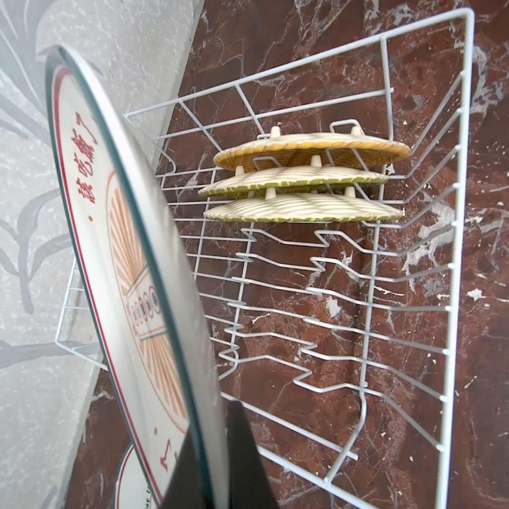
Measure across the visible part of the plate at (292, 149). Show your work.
Real size ~ 13.9 cm
Edge pixels: (224, 150), (405, 144)
Size in the image = sqrt((405 - 224)**2 + (150 - 144)**2) = 181 px
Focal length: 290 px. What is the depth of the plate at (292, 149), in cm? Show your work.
Distance from the camera = focal length * real size / size in the image = 290 * 13.9 / 181 = 22.3 cm
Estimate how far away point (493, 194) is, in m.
0.267
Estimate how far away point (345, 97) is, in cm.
36.9
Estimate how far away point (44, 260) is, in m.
0.463
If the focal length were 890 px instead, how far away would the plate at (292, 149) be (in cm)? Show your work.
Distance from the camera = focal length * real size / size in the image = 890 * 13.9 / 181 = 68.3 cm
